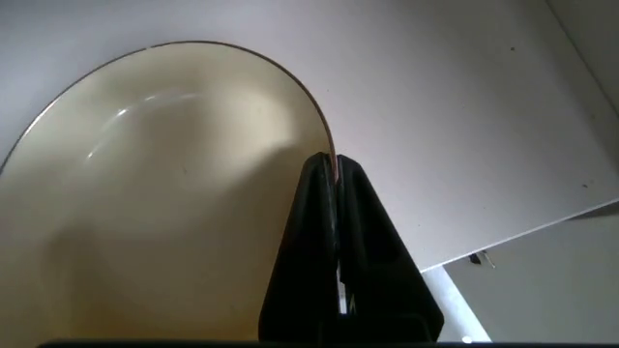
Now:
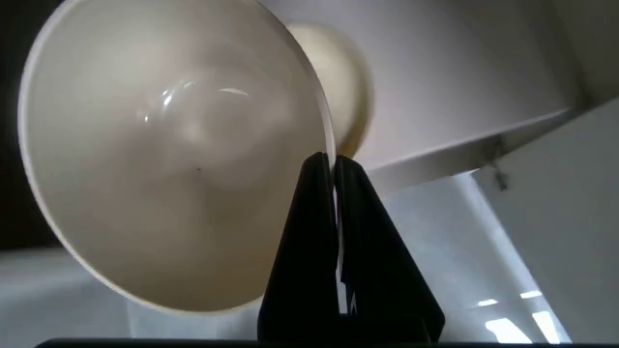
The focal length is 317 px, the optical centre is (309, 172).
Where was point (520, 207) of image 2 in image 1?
[505, 290]
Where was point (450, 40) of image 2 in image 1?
[449, 81]
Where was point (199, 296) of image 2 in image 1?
out of view
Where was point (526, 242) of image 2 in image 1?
[507, 326]
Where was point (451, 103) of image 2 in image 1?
[465, 186]
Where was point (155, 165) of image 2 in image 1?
out of view
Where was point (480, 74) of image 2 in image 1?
[503, 138]
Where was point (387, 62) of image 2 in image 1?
[351, 114]
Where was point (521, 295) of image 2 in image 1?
out of view
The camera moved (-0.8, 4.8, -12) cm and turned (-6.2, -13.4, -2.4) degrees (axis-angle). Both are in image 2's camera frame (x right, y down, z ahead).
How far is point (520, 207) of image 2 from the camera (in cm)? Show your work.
Same point in image 1: (505, 290)
Lens distortion: small
Corrected for the turn = (505, 290) rotated by (6.2, 13.4, 2.4) degrees = (610, 282)
Shift in x = 610 - 520 = 90 px
Pixels from centre = 610 - 309 = 301 px
Depth = (focal length * move right - pixels from centre * move ahead) / shift = (317 * (-0.8) - 301 * (-12)) / 90 = (-253.6 - (-3612)) / 90 = 3358.4 / 90 = 37.3 cm
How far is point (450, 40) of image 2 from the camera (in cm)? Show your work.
Same point in image 1: (449, 81)
Lens distortion: small
Corrected for the turn = (449, 81) rotated by (6.2, 13.4, 2.4) degrees = (564, 34)
Shift in x = 564 - 450 = 114 px
Pixels from centre = 564 - 309 = 255 px
Depth = (focal length * move right - pixels from centre * move ahead) / shift = (317 * (-0.8) - 255 * (-12)) / 114 = (-253.6 - (-3060)) / 114 = 2806.4 / 114 = 24.6 cm
